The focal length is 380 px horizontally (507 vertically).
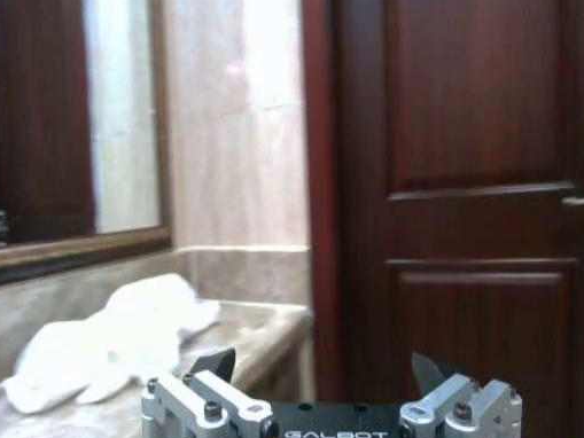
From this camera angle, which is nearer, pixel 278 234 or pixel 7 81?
pixel 278 234

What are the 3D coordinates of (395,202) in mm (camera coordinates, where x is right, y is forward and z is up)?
(283, 1018, 34)

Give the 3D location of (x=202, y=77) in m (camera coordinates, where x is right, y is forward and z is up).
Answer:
(-0.259, 1.117, 0.309)

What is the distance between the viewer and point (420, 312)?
1004 millimetres

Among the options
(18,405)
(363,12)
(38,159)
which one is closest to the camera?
(18,405)

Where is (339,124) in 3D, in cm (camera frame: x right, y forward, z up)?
(13.0, 102.9, 19.4)

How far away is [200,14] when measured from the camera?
1.119 metres

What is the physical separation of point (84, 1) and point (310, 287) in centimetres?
99.2

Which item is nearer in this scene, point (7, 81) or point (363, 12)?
point (363, 12)

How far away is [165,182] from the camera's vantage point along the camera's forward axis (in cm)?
102.0

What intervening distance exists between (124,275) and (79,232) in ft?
2.185

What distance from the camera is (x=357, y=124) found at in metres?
1.046

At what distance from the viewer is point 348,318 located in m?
1.047

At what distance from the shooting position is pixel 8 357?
25.96 inches

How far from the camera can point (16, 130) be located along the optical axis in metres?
1.538

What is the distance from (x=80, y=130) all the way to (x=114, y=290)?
0.567 m

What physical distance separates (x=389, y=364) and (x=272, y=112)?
2.028 feet

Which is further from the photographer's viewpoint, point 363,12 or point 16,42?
point 16,42

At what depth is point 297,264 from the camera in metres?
1.005

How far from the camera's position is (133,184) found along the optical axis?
119.6cm

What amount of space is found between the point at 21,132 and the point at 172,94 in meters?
0.825

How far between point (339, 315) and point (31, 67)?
1391 mm

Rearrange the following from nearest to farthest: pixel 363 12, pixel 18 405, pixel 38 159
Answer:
1. pixel 18 405
2. pixel 363 12
3. pixel 38 159
